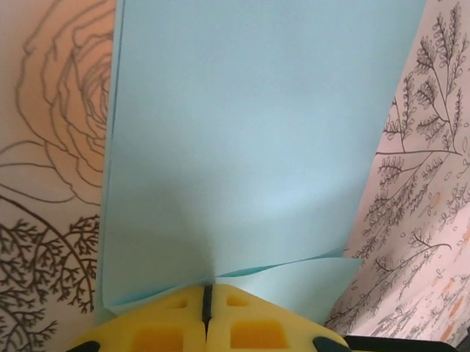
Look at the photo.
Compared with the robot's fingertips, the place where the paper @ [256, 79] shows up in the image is higher.
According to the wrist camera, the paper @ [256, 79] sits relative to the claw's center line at 0.058 m up.
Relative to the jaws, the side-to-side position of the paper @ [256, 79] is 0.011 m right.
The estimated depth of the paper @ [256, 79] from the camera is 0.077 m.
